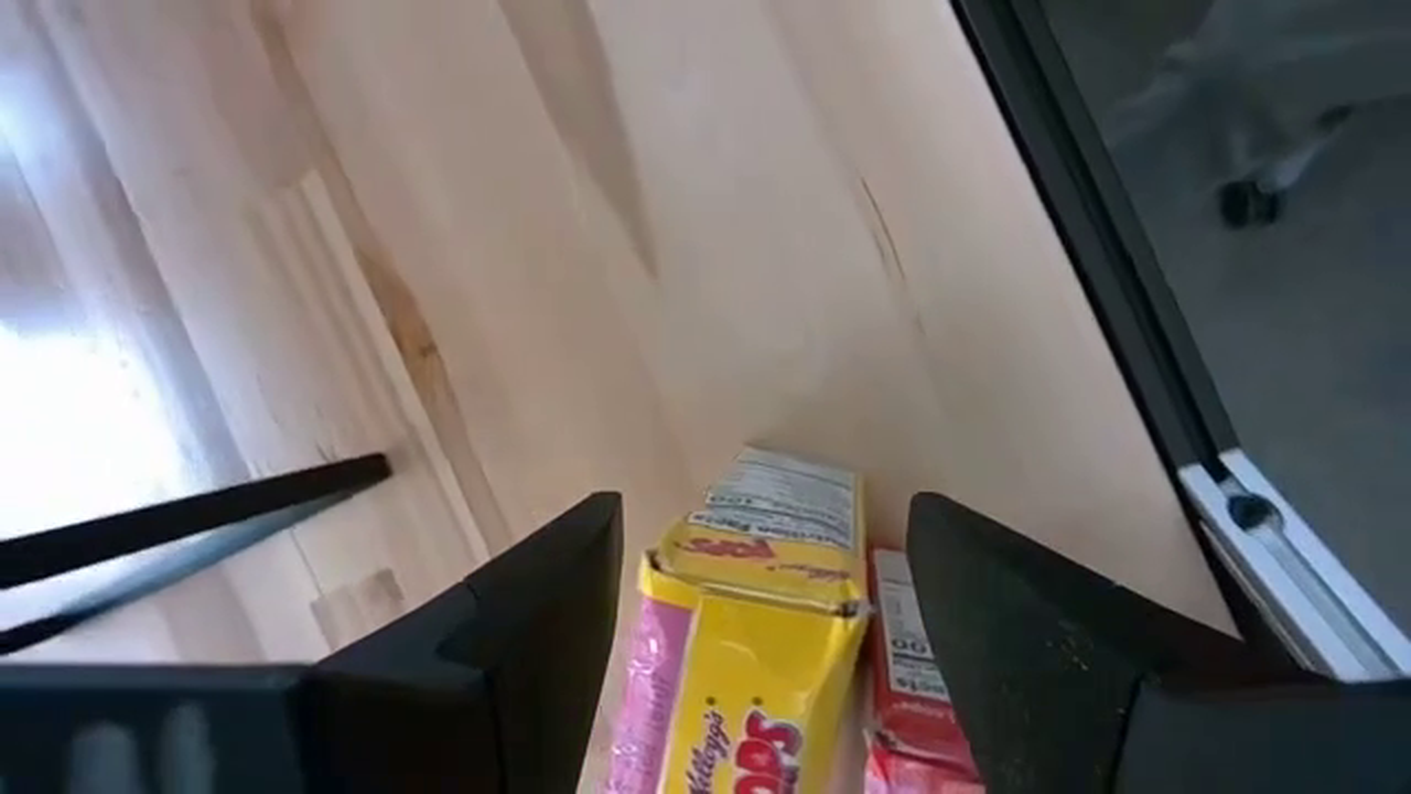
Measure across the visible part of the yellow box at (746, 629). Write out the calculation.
Physical span: about 4.4 cm
Edges: (642, 614), (860, 647)
Span in the image = sqrt((860 - 642)^2 + (647 - 614)^2) = 220 px
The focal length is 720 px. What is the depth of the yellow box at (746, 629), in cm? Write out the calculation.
Depth = focal length * physical span / span in the image = 720 * 4.4 / 220 = 14.4 cm
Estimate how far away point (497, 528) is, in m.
0.277
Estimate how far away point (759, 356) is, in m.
0.251
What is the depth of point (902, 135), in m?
0.236
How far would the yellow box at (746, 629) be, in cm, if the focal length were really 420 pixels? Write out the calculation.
Depth = focal length * physical span / span in the image = 420 * 4.4 / 220 = 8.4 cm
